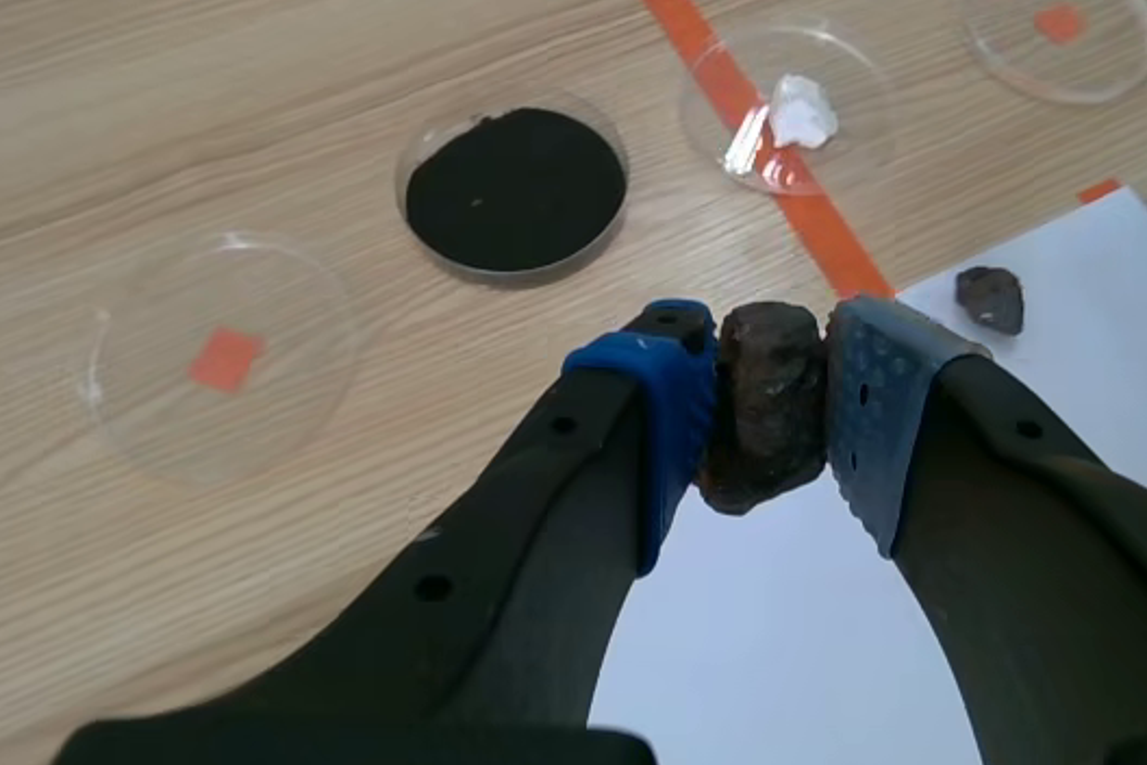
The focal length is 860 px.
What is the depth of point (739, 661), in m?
0.258
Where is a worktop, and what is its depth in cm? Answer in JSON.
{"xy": [250, 20], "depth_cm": 35.8}
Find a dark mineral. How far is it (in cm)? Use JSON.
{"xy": [761, 424], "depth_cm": 13.2}
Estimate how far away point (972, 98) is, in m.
0.363
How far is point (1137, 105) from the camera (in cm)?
36.7
